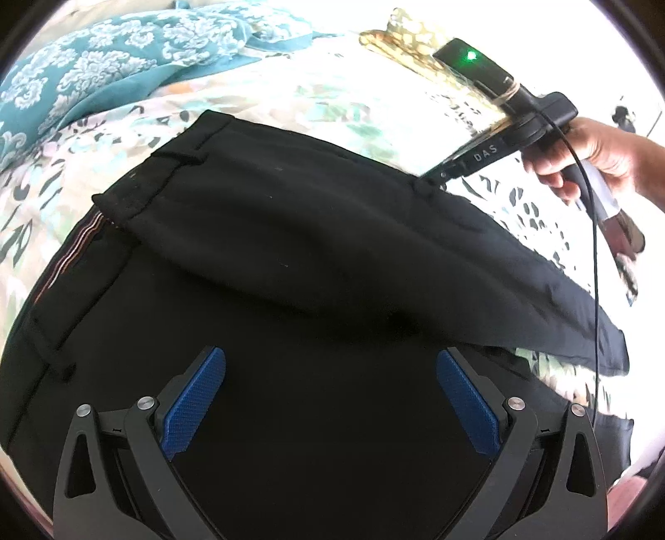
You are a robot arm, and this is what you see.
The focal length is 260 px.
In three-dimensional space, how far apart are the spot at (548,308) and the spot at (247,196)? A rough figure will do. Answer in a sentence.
The spot at (247,196) lies at a distance from the spot at (548,308) of about 29 cm.

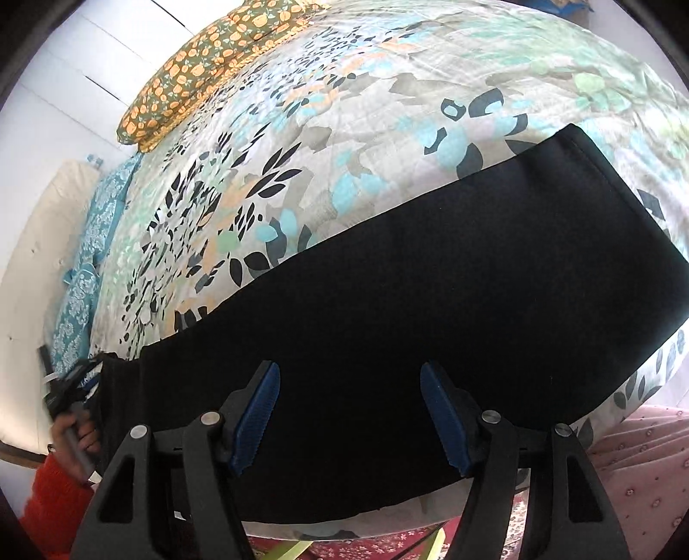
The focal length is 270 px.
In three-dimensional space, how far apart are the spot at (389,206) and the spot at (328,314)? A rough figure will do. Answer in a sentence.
The spot at (328,314) lies at a distance from the spot at (389,206) of about 8 cm.

